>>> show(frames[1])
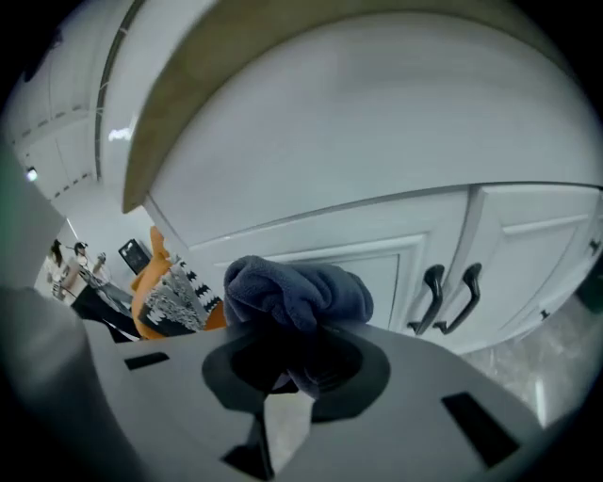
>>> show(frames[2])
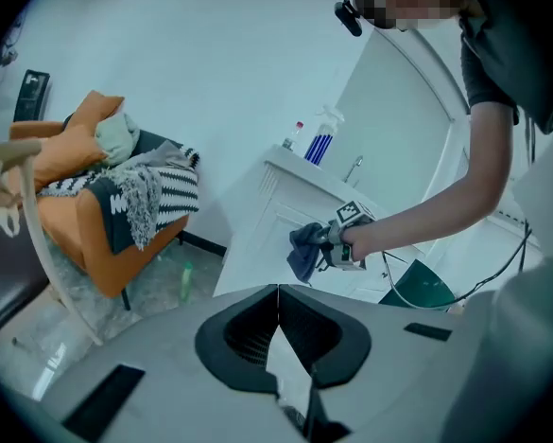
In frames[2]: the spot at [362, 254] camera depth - 29 cm
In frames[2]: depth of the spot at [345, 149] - 98 cm
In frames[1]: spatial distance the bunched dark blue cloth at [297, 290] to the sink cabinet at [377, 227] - 6 cm
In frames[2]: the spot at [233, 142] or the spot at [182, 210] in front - the spot at [182, 210]
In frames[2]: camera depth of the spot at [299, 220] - 46 cm
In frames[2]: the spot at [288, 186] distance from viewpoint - 41 cm
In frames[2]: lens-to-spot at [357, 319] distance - 6 cm
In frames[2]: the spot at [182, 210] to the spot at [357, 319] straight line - 73 cm
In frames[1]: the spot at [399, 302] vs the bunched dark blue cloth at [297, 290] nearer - the bunched dark blue cloth at [297, 290]
